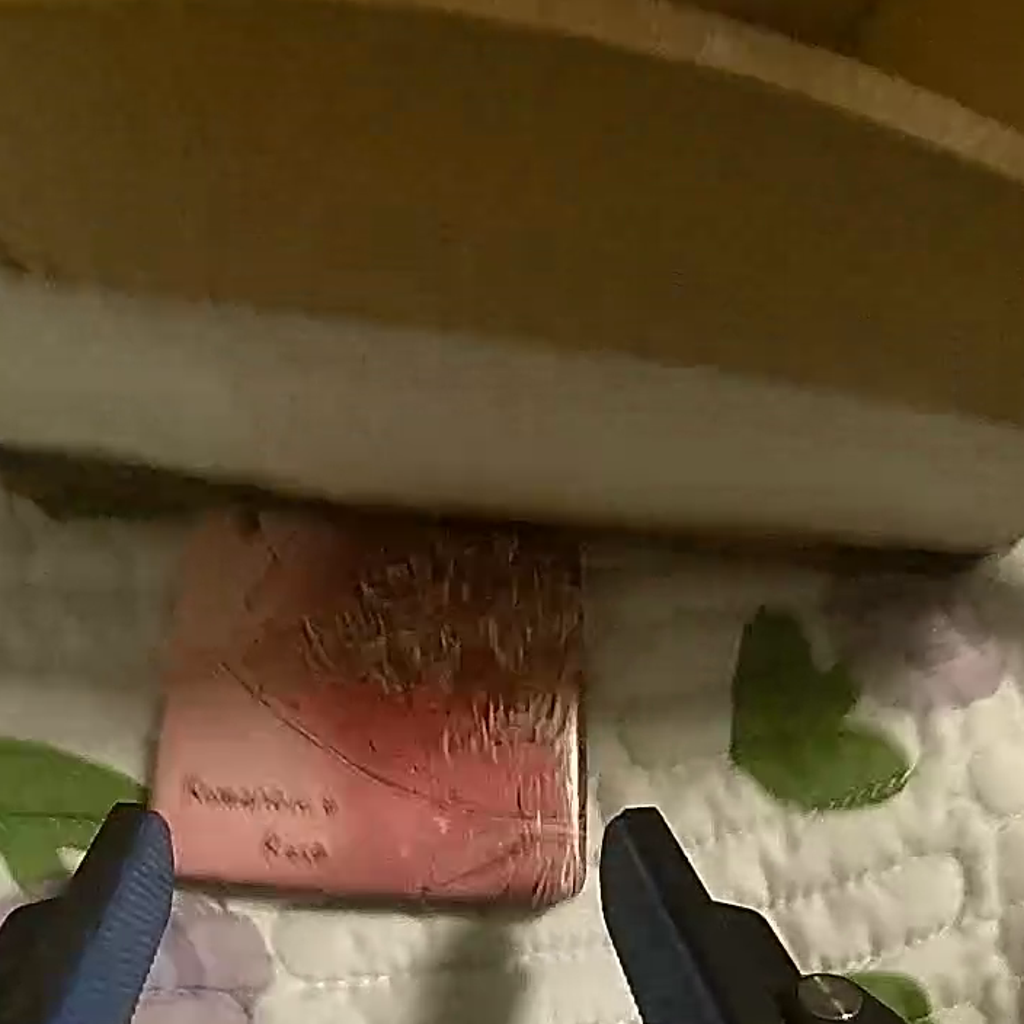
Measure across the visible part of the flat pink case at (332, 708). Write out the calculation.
Physical span ≈ 6.8 cm
Edges: (161, 700), (581, 720)
Span in the image = √((581 - 161)² + (720 - 700)²) = 420 px
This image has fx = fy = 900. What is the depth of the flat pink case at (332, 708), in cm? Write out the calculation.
Depth = focal length × physical span / span in the image = 900 × 6.8 / 420 = 14.6 cm
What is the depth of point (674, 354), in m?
0.10
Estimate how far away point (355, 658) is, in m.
0.14
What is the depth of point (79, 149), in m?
0.08
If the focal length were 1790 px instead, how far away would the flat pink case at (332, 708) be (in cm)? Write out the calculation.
Depth = focal length × physical span / span in the image = 1790 × 6.8 / 420 = 29.0 cm
